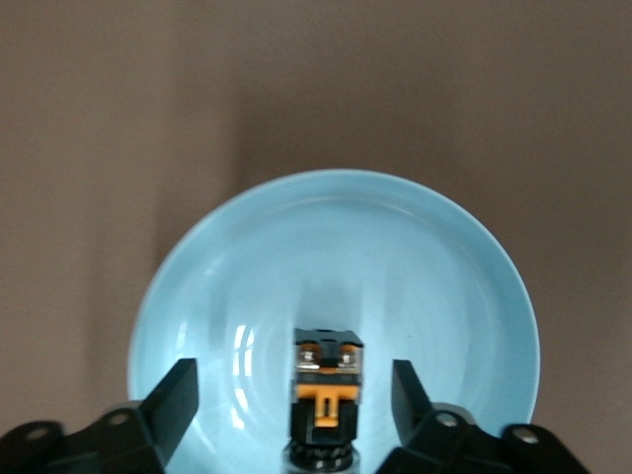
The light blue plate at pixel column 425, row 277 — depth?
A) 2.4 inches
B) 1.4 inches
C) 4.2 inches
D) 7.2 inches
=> D
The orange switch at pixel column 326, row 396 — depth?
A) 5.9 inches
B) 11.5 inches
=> A
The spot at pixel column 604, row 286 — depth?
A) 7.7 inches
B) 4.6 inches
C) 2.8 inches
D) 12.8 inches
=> A
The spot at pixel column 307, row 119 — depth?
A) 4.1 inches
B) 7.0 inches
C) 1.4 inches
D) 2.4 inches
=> B
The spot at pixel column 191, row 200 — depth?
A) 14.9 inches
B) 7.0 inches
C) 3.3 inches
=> B
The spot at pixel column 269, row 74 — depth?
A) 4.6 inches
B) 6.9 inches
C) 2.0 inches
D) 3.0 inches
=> B
